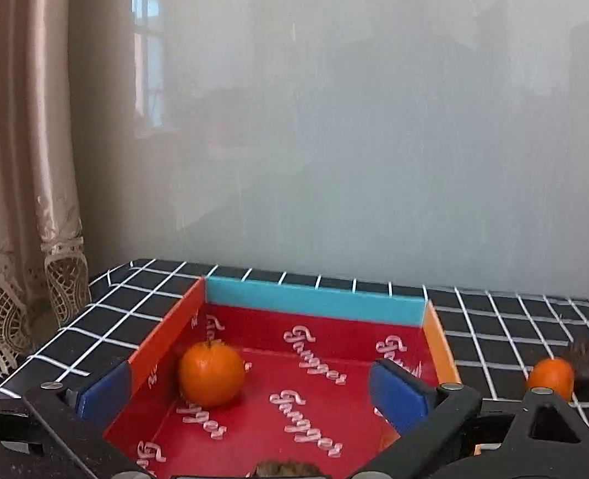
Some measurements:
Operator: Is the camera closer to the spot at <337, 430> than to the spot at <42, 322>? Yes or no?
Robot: Yes
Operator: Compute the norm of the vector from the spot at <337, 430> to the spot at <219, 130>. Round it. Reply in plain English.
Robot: It comes to 36 cm.
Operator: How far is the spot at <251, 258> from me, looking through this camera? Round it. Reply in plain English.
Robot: I'd estimate 50 cm.
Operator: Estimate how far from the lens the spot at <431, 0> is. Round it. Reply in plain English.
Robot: I'd say 39 cm.
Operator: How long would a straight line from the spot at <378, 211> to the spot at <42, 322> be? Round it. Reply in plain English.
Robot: The distance is about 45 cm.
